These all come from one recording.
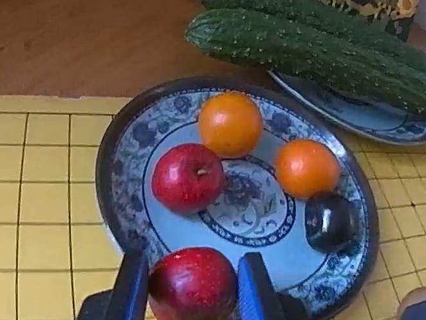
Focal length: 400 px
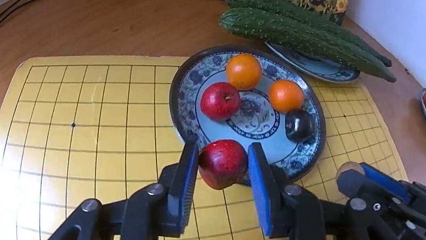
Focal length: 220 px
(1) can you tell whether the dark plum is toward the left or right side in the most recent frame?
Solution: right
